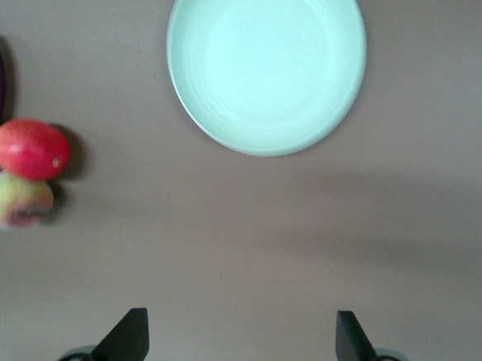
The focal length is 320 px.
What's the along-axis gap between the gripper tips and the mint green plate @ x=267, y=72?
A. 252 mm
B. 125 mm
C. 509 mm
A
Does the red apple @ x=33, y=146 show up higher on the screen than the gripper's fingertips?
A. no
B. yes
B
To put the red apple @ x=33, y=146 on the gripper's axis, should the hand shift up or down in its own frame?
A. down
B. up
B
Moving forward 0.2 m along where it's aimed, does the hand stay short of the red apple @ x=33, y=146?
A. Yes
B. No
A
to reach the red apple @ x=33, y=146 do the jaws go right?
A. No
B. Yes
A
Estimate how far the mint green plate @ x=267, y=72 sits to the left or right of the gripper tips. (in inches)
Right 0.6 in.
